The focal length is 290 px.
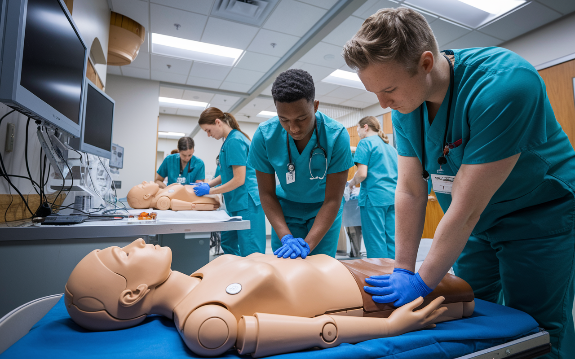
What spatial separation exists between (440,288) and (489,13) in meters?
4.16

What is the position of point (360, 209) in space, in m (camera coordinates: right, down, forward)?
(0.75, 0.30, 2.92)

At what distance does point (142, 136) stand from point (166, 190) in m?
3.41

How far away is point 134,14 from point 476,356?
14.7 ft

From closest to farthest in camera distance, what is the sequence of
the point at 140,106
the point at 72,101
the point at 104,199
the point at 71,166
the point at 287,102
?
1. the point at 287,102
2. the point at 72,101
3. the point at 71,166
4. the point at 104,199
5. the point at 140,106

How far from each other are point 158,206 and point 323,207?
1589 millimetres

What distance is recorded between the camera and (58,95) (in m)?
1.28

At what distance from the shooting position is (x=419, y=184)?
1.13 m

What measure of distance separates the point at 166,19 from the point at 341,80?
333cm

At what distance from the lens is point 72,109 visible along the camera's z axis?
1460 mm

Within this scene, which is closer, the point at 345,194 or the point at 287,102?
the point at 287,102

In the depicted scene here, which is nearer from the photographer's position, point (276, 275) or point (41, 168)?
point (276, 275)

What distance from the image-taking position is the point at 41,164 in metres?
1.62

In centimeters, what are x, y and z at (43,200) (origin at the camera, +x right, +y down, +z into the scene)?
(-133, 12, 157)

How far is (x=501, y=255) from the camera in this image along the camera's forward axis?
1.01 metres

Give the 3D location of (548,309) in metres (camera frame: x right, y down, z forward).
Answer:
(0.85, 0.43, 0.94)

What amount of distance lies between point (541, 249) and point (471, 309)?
0.96 ft

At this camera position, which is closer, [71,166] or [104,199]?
[71,166]

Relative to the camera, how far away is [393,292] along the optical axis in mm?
906

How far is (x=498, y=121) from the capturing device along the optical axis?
77cm

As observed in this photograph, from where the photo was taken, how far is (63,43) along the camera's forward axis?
1.32 meters

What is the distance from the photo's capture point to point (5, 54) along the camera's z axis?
2.84 feet

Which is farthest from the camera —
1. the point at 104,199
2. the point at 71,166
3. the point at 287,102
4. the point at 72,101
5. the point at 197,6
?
the point at 197,6
